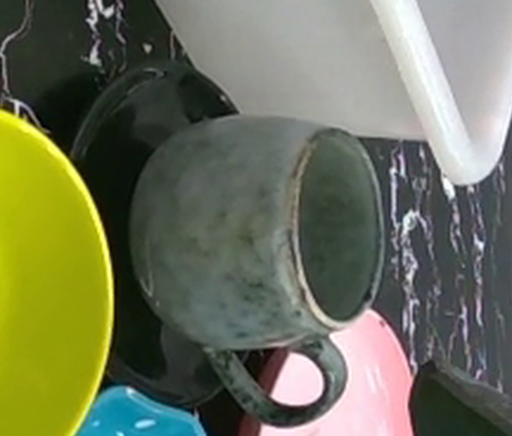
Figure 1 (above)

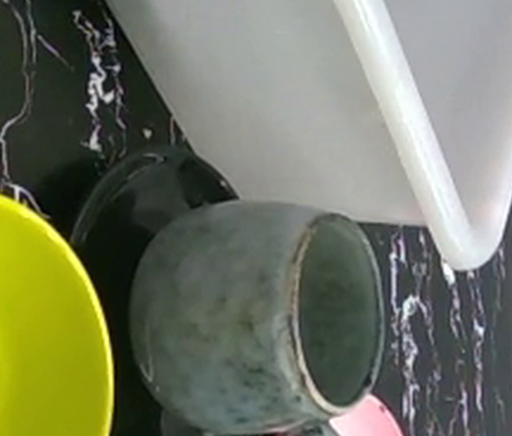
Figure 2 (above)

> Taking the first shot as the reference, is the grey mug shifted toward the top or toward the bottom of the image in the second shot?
toward the bottom
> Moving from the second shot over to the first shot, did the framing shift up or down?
down
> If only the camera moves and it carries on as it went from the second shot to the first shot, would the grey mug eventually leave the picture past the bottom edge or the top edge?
the top edge
